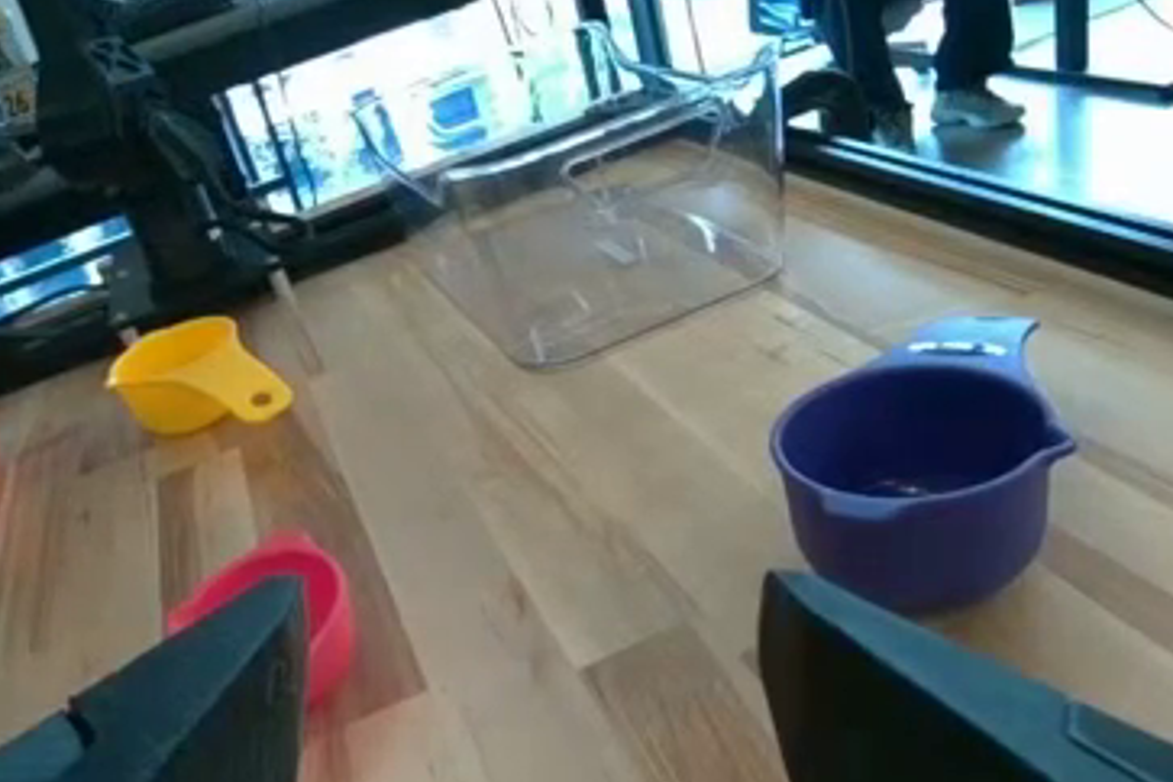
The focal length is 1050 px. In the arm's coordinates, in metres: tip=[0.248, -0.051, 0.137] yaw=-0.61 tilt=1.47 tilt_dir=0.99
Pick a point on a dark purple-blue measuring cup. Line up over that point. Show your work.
Dark purple-blue measuring cup: pixel (919, 447)
Going straight down, the gripper lands: below the image
Offset right in the image ≈ 0.109 m
Offset up in the image ≈ 0.208 m
Image right, in the arm's axes = (cos(yaw), sin(yaw)) = (cos(-0.61), sin(-0.61)) = (0.820, -0.573)
Image up, in the arm's axes = (-sin(yaw), cos(yaw)) = (0.573, 0.820)
Move = offset right × image right + offset up × image up = 0.109 × (0.820, -0.573) + 0.208 × (0.573, 0.820) = (0.209, 0.108) m
Goal = tip + move = (0.248, -0.051) + (0.209, 0.108) = (0.457, 0.057) m
Length of the move = √(0.209² + 0.108²) = 0.235 m
Lined up before moving (within 0.02 m)? 0.235 ≥ 0.02, so no
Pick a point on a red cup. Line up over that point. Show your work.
Red cup: pixel (331, 641)
Going straight down, the gripper lands: below the image
Offset right in the image ≈ -0.086 m
Offset up in the image ≈ 0.180 m
Image right, in the arm's axes = (cos(yaw), sin(yaw)) = (cos(-0.61), sin(-0.61)) = (0.820, -0.573)
Image up, in the arm's axes = (-sin(yaw), cos(yaw)) = (0.573, 0.820)
Move = offset right × image right + offset up × image up = -0.086 × (0.820, -0.573) + 0.180 × (0.573, 0.820) = (0.033, 0.197) m
Goal = tip + move = (0.248, -0.051) + (0.033, 0.197) = (0.281, 0.146) m
Length of the move = √(0.033² + 0.197²) = 0.200 m
Lined up before moving (within 0.02 m)? 0.200 ≥ 0.02, so no
